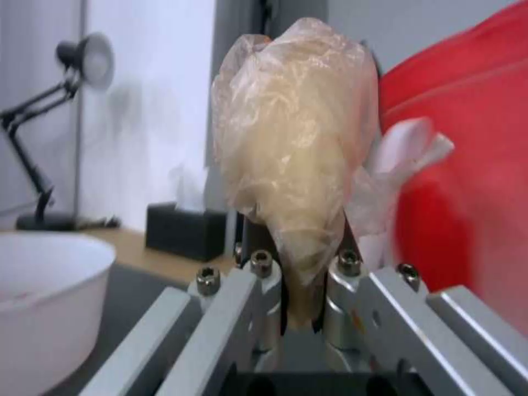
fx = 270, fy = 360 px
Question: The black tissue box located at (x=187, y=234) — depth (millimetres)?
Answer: Maybe 723 millimetres.

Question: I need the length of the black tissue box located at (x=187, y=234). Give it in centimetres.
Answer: Around 22.2 centimetres long.

